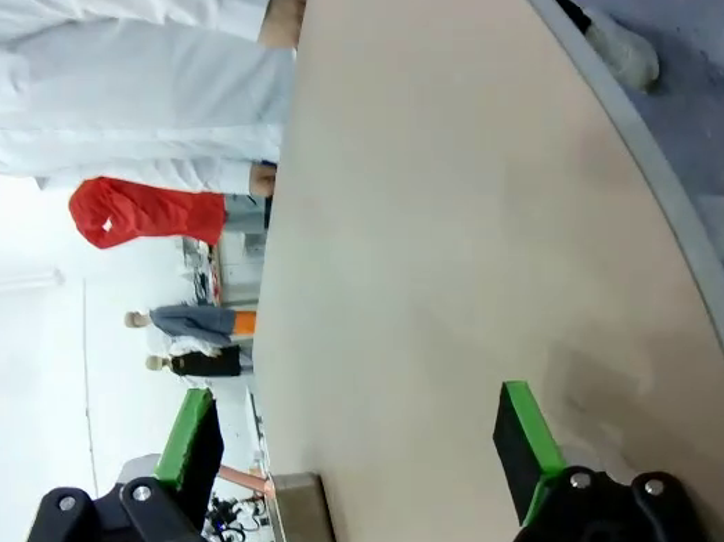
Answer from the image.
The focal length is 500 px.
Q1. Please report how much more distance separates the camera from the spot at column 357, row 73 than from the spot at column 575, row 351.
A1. About 175 mm

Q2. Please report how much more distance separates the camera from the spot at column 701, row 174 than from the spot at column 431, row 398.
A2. About 585 mm

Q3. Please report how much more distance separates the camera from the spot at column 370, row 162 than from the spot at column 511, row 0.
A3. About 155 mm

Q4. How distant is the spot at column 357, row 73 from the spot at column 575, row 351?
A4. About 246 mm

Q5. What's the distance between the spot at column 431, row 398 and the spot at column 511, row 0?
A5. About 191 mm

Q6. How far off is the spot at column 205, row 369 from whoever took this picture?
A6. About 4893 mm

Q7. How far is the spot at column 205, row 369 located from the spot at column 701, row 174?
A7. About 4807 mm

